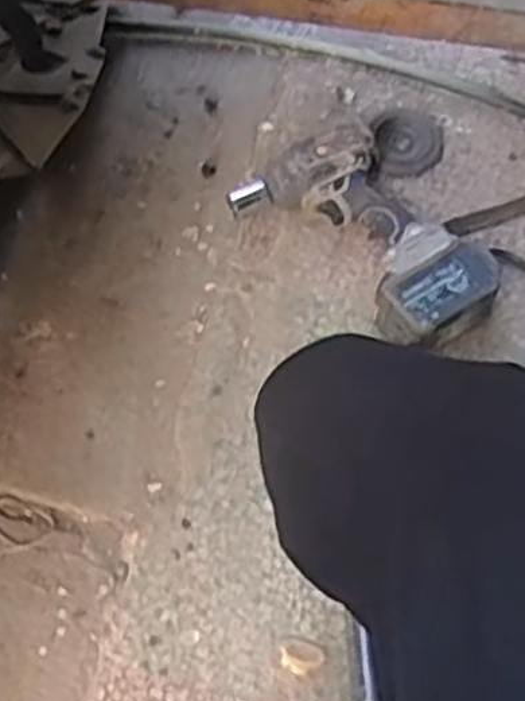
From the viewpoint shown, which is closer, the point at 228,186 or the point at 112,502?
the point at 112,502

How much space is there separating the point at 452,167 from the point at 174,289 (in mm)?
344

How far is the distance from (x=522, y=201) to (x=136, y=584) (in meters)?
0.570

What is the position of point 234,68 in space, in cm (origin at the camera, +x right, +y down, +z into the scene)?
(-3.3, -33.9, 105.4)

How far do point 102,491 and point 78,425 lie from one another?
0.071m

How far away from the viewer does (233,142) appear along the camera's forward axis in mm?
1009

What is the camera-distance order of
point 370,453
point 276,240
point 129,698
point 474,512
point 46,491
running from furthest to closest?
point 276,240 > point 46,491 > point 129,698 > point 370,453 > point 474,512

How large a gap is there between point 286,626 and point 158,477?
0.180 meters

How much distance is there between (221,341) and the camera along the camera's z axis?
2.983ft

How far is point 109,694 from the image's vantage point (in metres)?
0.779

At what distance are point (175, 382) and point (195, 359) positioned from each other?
1.23 inches

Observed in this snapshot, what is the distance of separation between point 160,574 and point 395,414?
0.334 m

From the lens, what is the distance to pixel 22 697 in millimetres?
782

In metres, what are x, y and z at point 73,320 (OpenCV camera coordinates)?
(-0.199, -0.032, 0.931)

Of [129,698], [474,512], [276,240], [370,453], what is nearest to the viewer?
[474,512]

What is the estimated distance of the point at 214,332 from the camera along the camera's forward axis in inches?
36.02

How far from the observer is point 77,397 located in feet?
2.927

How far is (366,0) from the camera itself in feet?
2.842

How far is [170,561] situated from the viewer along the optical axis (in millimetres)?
824

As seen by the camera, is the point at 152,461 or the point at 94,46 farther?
the point at 94,46

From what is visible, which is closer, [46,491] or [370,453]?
[370,453]

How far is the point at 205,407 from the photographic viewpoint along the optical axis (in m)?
0.885

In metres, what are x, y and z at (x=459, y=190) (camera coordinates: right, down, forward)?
(0.219, -0.178, 0.988)
